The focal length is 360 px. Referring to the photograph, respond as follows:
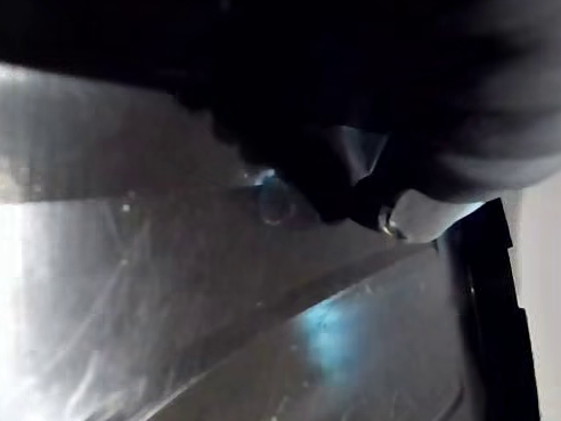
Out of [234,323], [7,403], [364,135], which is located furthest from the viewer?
[364,135]

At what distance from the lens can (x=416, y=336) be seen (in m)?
0.150

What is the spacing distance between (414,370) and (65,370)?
0.134m

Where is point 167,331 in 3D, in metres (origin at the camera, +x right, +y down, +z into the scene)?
(-0.025, 0.026, 0.074)

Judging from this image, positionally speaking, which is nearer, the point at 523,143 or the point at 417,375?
the point at 523,143

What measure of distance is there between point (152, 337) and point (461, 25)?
74 mm

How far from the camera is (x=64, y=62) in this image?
6.4 cm

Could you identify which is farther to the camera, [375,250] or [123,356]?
[375,250]

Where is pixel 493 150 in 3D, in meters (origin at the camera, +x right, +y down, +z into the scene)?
(0.036, -0.010, 0.064)

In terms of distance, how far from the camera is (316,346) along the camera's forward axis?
0.107m

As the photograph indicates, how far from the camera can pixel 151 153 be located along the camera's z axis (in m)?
0.073

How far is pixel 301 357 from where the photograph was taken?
0.335ft

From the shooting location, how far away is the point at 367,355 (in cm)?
12.5

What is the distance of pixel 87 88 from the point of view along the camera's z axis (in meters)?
0.066

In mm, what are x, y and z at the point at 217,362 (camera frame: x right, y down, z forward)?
(-15, 36, 82)

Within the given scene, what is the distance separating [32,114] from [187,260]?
0.039 metres

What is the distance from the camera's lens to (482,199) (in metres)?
0.080

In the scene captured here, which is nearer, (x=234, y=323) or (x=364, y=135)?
(x=234, y=323)

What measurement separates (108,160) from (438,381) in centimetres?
16.6

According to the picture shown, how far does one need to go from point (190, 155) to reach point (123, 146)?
0.015 m

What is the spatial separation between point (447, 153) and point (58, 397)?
0.083 m

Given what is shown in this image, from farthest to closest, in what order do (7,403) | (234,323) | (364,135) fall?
(364,135), (234,323), (7,403)

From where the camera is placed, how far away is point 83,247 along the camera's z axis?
63 millimetres
